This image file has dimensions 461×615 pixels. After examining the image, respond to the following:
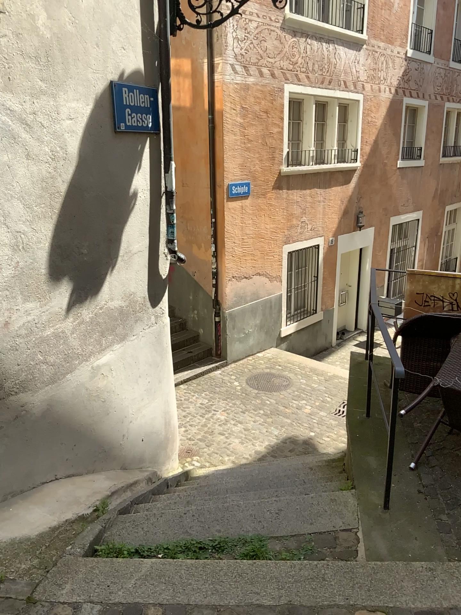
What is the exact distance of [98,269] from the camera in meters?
3.33

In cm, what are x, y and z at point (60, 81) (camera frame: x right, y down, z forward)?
(-94, -123, 282)

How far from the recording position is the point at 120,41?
128 inches

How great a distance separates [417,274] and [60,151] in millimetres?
3298

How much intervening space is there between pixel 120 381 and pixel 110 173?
148 centimetres

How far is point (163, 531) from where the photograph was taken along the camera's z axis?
109 inches

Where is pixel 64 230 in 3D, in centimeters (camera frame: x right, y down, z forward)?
(-98, -44, 299)

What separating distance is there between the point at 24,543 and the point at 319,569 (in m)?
1.46

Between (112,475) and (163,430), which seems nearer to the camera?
(112,475)

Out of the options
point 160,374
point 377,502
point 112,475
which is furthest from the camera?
point 160,374

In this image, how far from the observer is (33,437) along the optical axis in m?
3.03

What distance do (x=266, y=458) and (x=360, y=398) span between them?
0.99 m

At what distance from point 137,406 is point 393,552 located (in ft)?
7.09

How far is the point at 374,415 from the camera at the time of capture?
407 centimetres

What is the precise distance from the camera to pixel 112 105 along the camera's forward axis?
3.23 metres

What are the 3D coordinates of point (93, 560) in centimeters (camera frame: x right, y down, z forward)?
(-65, 120, 242)

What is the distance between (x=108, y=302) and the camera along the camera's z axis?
3.51m

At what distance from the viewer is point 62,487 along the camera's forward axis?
317 cm

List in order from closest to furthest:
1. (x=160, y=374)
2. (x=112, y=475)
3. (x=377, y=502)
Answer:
1. (x=377, y=502)
2. (x=112, y=475)
3. (x=160, y=374)

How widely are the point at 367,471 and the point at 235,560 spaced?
4.06 feet

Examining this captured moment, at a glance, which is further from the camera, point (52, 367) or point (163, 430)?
point (163, 430)

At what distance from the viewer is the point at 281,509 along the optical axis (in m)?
2.94

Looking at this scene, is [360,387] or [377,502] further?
[360,387]
